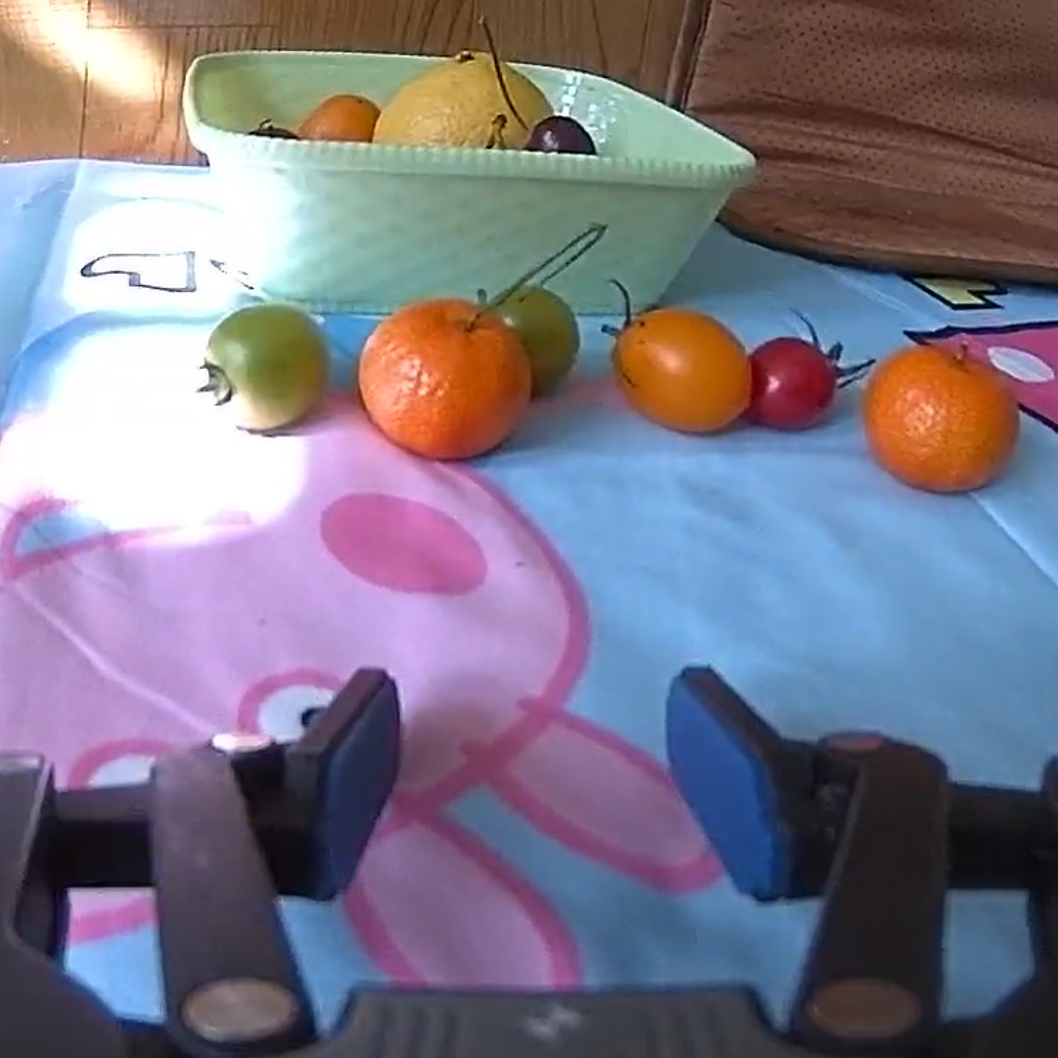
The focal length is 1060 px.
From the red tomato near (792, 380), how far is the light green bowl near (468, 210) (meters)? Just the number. 0.100
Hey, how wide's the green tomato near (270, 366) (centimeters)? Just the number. 2.8
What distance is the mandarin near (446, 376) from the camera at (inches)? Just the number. 9.2
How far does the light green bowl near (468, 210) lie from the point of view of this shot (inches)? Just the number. 11.4
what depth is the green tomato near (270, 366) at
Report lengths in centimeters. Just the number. 23.3
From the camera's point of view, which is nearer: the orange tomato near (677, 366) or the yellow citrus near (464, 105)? orange tomato
